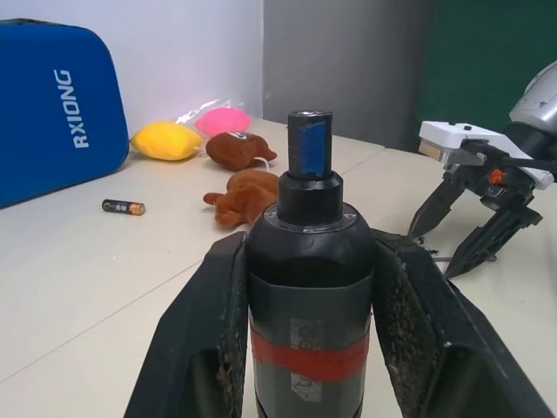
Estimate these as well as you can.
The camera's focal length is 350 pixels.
Could you check which is nearer to the camera, the spot at pixel 32,52 or the spot at pixel 303,294? Answer: the spot at pixel 303,294
Tell me how far into the scene the spot at pixel 170,124 sits, measured from the camera. I need it in m. Round it. Answer: 0.60 metres
Which is nearer to the camera, would you say: the spot at pixel 334,203 or the spot at pixel 388,93? Answer: the spot at pixel 334,203
